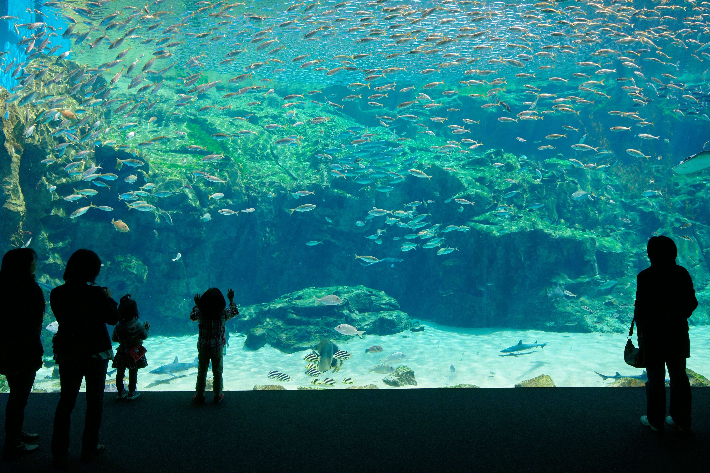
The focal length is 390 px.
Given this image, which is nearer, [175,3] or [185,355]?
[185,355]

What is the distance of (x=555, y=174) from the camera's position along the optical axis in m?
16.8

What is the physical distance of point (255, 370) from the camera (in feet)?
36.9

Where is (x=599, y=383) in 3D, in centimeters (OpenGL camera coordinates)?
(621, -373, -1005)

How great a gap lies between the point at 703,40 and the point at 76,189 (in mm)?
31481

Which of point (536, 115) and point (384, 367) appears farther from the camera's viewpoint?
point (536, 115)

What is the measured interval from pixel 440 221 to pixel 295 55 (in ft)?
37.8

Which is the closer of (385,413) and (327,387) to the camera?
(385,413)

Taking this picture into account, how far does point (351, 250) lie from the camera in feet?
58.2

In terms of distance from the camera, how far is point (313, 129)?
61.0 feet

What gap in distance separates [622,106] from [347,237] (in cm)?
2182

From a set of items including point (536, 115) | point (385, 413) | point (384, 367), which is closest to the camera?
point (385, 413)

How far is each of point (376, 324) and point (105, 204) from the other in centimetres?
1029

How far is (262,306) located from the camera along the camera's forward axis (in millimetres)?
14397

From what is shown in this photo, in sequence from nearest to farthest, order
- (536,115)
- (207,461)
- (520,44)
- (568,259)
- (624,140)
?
(207,461), (536,115), (568,259), (520,44), (624,140)

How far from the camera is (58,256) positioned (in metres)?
12.6

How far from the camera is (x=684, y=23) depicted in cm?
1434

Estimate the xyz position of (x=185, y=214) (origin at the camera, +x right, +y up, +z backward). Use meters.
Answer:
(-6.20, 0.81, -14.46)

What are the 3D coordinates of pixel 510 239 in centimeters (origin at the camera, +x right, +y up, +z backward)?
(590, -11, -1490)

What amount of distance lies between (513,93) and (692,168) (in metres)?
19.1

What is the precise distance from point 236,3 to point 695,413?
55.8ft

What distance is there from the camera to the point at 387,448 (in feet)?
9.00

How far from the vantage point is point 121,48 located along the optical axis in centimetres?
1908
